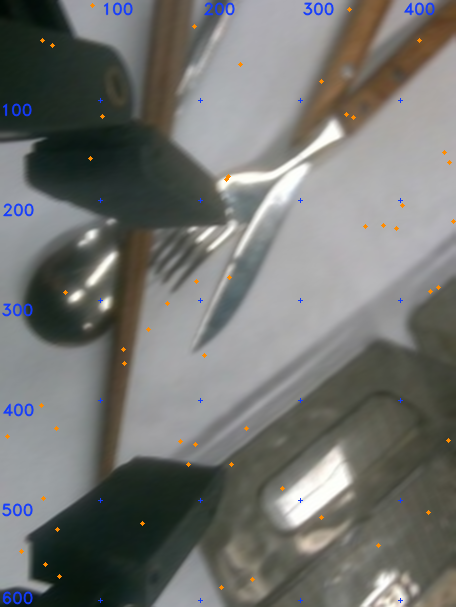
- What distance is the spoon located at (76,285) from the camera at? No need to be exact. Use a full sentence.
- The distance from the camera to the spoon located at (76,285) is 16 cm.
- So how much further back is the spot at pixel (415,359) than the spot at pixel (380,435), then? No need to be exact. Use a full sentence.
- The spot at pixel (415,359) sits deeper in the scene than the spot at pixel (380,435), by 3 cm.
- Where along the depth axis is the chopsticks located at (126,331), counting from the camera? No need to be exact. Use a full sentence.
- Relative to the camera, the chopsticks located at (126,331) sit at a depth of 18 cm.
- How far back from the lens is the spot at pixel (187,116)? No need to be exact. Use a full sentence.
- In this image, the depth of the spot at pixel (187,116) is roughly 17 cm.
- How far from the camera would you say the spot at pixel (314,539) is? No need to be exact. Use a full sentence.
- The picture puts the spot at pixel (314,539) at a depth of 16 cm.
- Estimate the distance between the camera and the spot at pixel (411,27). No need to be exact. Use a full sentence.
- Looking through the camera, the spot at pixel (411,27) is about 20 cm away.
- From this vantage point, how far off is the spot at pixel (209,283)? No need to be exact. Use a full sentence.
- The distance between the lens and the spot at pixel (209,283) is 19 cm.
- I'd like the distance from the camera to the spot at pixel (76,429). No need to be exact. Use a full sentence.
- Looking through the camera, the spot at pixel (76,429) is about 18 cm away.
